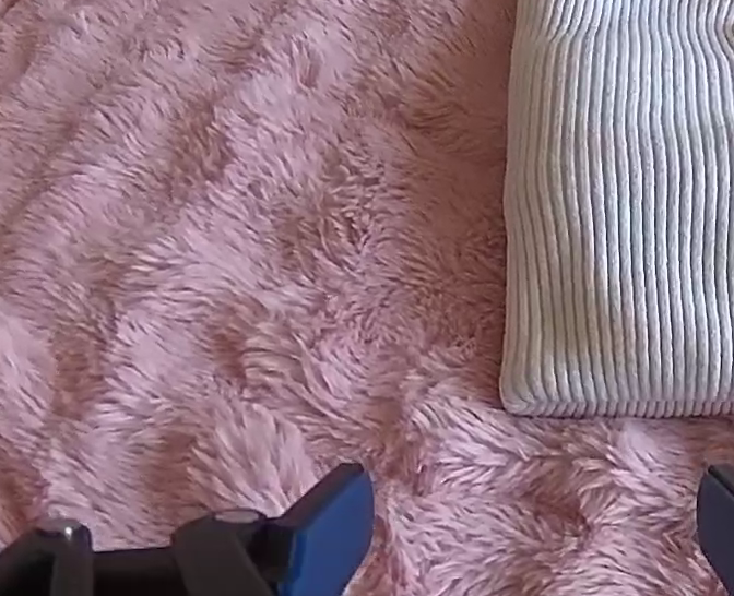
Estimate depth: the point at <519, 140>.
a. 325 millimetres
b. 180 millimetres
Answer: a
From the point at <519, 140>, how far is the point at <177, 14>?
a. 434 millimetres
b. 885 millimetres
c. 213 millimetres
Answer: c
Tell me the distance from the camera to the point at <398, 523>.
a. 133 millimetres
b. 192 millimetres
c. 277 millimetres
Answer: c
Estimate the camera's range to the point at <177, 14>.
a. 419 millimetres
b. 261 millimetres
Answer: a
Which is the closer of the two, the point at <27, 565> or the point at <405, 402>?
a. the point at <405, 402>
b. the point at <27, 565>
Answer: b
